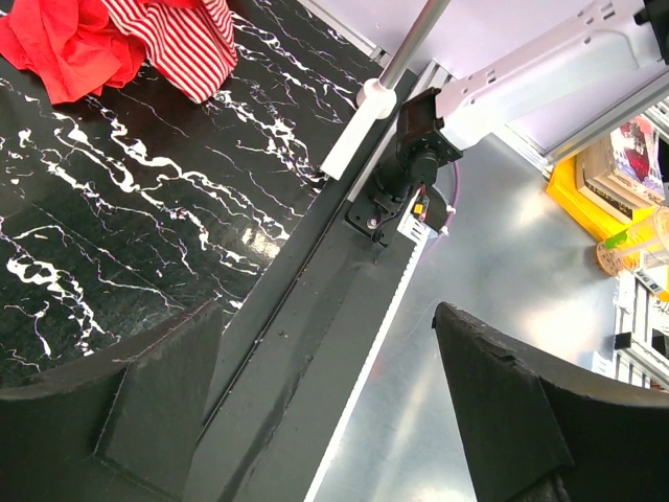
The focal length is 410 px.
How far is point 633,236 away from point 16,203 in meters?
0.861

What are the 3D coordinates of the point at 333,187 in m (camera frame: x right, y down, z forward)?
(-0.003, -0.092, 0.564)

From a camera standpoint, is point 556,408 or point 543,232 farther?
point 543,232

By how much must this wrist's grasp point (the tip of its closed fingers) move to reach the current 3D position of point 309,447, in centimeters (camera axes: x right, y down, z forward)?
(-2.5, 18.1, 27.3)

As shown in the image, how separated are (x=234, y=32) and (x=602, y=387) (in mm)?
654

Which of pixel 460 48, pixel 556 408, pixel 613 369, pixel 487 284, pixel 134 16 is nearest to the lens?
pixel 556 408

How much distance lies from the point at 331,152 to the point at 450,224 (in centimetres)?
21.2

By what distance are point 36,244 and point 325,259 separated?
0.304 metres

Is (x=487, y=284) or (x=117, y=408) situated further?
(x=487, y=284)

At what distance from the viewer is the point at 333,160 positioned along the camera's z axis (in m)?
0.548

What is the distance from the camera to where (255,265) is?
1.559 feet

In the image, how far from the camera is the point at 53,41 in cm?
41.8

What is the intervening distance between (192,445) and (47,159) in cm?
43.3

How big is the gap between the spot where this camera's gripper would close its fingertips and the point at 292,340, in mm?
321

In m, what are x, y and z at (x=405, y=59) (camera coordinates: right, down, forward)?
(0.094, -0.268, 0.555)

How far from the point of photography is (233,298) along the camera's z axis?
45.1 centimetres

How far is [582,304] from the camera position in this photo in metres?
0.676

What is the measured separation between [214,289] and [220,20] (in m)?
0.326

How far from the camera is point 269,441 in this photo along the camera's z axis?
40.9 centimetres

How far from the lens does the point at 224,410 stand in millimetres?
404

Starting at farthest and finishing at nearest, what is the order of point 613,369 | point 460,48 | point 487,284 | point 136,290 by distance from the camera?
point 460,48
point 613,369
point 487,284
point 136,290

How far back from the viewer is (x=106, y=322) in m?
0.393

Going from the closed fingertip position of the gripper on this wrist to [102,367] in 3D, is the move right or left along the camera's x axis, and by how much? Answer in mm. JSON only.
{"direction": "left", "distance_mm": 45}

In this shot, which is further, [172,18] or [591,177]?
[591,177]

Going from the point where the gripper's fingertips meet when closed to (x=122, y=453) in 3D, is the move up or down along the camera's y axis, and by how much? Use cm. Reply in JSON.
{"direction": "down", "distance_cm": 2.0}

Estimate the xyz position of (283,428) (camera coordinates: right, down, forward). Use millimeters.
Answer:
(-54, 179, 419)

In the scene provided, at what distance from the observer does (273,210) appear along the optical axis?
51.1 cm
